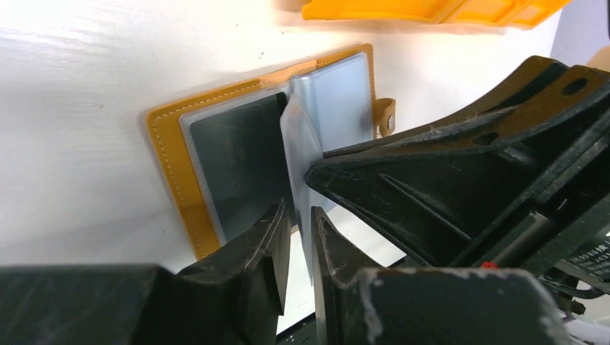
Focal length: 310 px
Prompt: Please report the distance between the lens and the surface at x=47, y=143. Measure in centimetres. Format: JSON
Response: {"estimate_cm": 11.2}

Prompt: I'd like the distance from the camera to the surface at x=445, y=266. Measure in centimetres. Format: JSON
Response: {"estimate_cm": 14.8}

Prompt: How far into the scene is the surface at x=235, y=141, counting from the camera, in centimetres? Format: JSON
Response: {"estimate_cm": 16.4}

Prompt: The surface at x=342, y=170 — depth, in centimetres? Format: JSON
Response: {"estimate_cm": 14.7}

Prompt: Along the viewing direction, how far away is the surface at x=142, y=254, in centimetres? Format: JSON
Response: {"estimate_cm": 14.6}

